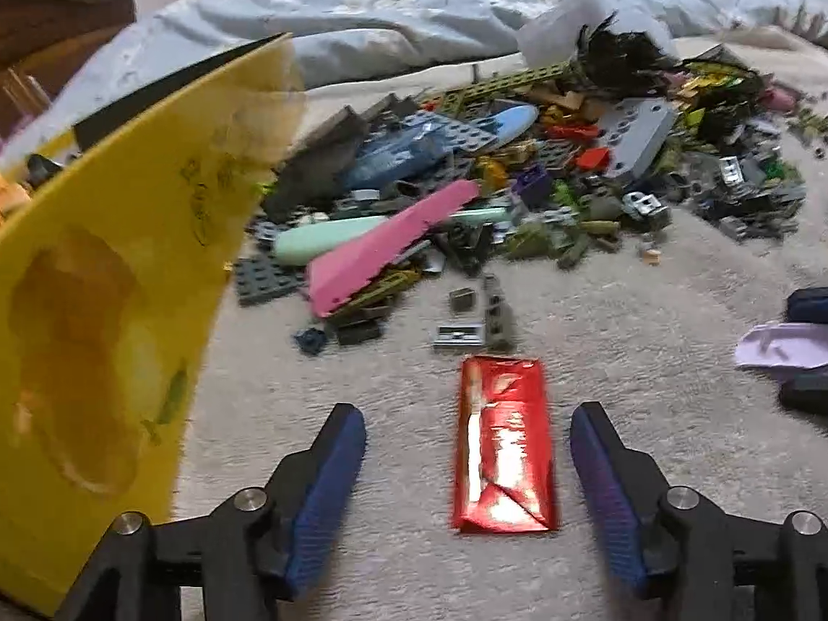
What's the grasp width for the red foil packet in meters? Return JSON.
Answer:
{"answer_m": 0.024}
